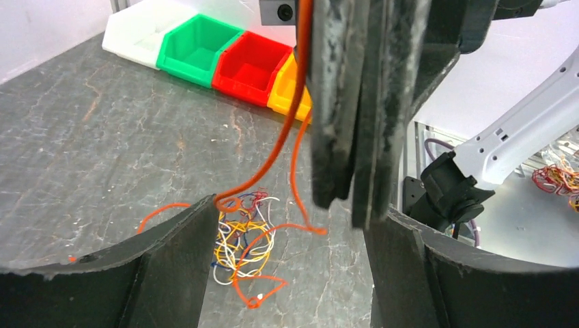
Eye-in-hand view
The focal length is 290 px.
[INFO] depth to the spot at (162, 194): 445 millimetres
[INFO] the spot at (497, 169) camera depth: 372 millimetres
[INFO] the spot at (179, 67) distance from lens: 595 millimetres
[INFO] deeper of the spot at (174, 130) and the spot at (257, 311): the spot at (174, 130)
